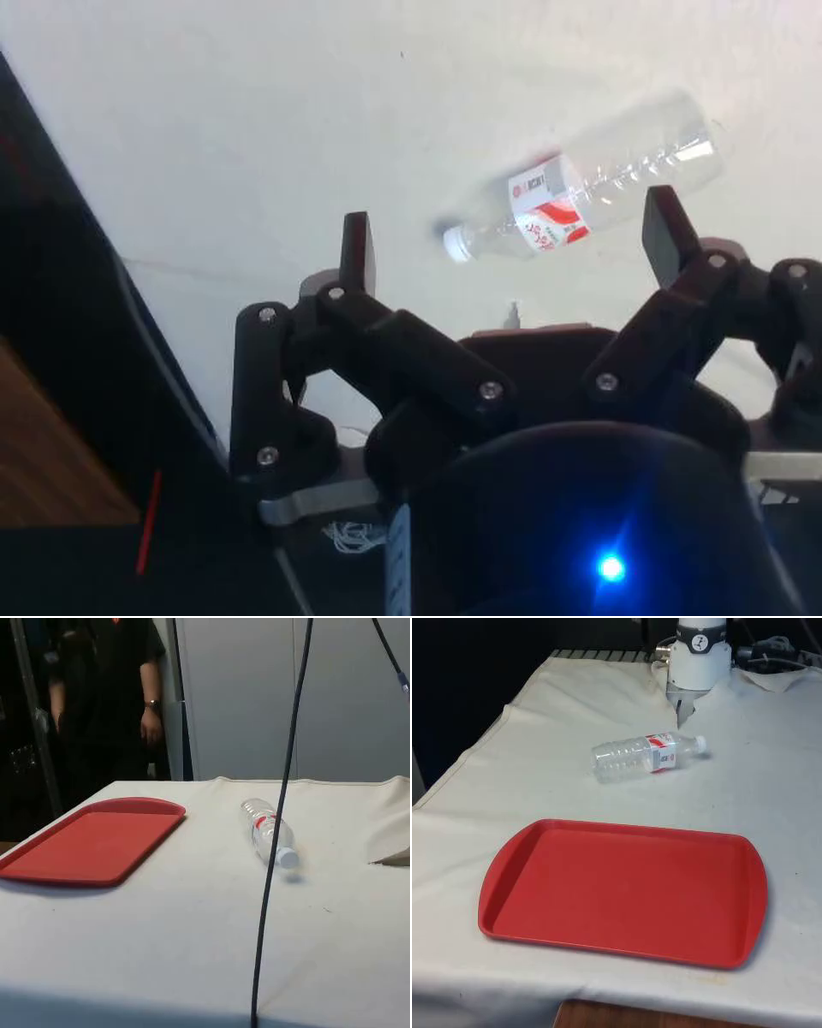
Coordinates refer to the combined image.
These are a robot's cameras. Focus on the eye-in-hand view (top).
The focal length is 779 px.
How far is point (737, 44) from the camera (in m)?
0.568
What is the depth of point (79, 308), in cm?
143.6
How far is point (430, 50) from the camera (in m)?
0.567
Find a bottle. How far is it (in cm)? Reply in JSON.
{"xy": [584, 192], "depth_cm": 60.0}
